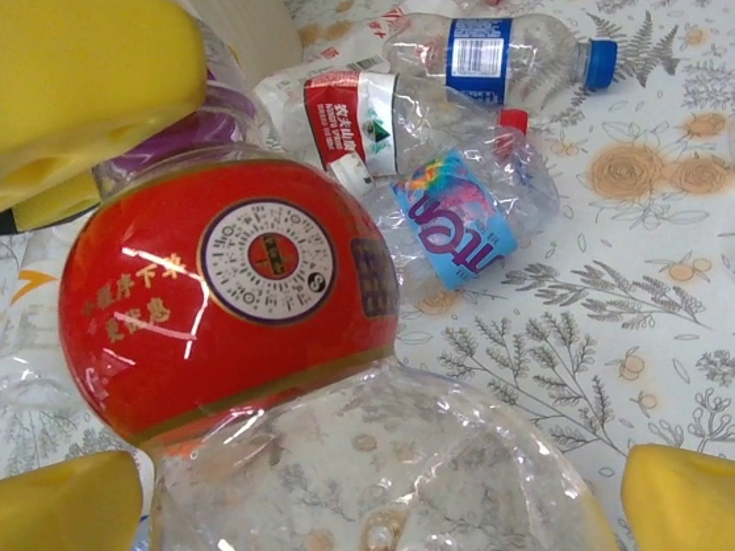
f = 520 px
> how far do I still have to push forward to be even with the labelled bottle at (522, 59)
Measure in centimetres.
30.5 cm
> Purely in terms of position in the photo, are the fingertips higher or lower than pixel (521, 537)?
Higher
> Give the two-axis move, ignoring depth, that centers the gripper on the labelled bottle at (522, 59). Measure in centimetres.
Right 10.0 cm, then up 6.0 cm
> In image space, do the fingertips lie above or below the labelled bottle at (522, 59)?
Below
